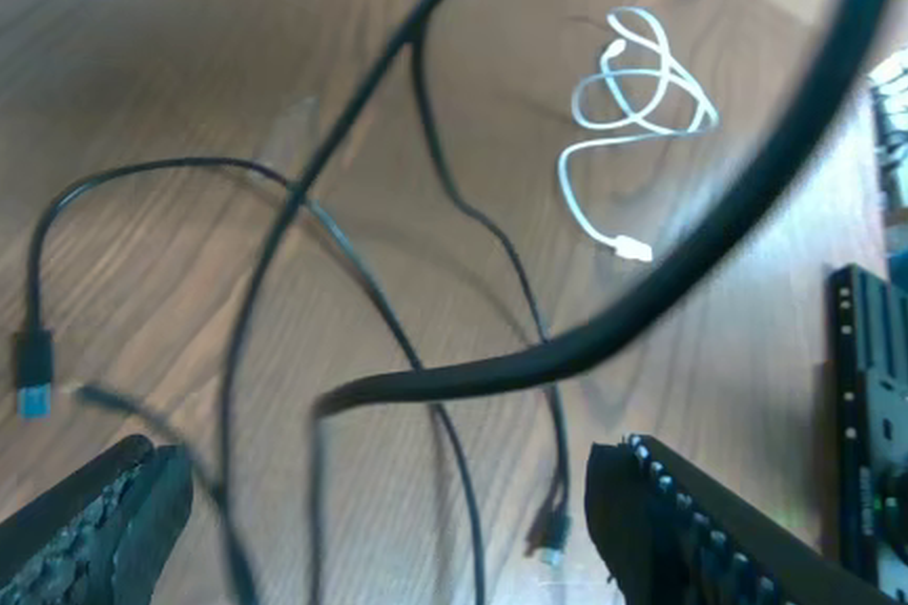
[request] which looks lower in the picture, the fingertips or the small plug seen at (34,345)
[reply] The fingertips.
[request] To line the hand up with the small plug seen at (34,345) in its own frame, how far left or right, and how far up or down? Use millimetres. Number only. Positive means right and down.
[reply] -169, 117
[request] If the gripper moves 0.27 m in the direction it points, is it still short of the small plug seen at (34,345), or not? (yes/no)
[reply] No.
